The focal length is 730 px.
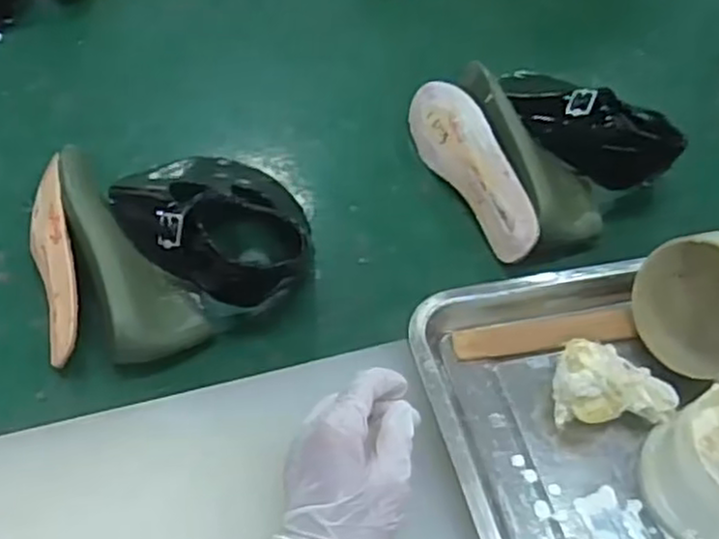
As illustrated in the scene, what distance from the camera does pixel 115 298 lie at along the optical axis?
0.509 m

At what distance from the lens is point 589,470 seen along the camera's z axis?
1.484 feet

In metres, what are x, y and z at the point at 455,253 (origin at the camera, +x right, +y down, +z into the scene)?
(0.081, -0.011, 0.631)

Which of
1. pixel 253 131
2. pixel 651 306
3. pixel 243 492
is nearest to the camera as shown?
pixel 243 492

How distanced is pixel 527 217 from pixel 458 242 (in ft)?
0.214

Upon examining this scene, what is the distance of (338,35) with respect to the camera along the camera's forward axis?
2.619 ft

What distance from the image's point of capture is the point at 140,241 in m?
0.543

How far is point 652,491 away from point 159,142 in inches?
20.09

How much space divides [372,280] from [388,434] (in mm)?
227

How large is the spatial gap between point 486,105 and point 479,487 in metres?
0.353

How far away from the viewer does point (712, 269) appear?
1.699 ft

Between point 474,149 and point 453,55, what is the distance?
17.4 centimetres

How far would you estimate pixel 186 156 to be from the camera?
0.684 meters

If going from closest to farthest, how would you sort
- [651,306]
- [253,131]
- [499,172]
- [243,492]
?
[243,492] → [651,306] → [499,172] → [253,131]

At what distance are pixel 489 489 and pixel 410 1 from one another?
0.579 meters

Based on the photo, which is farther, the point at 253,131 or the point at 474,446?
the point at 253,131

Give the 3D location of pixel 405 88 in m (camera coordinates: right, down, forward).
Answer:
(0.043, -0.175, 0.745)

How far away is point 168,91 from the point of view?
0.731 metres

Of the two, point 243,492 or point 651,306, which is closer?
point 243,492

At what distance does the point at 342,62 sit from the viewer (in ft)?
2.518

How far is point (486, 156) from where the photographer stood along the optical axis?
0.636m

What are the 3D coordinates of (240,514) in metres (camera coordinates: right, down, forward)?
(-0.072, 0.148, 0.421)
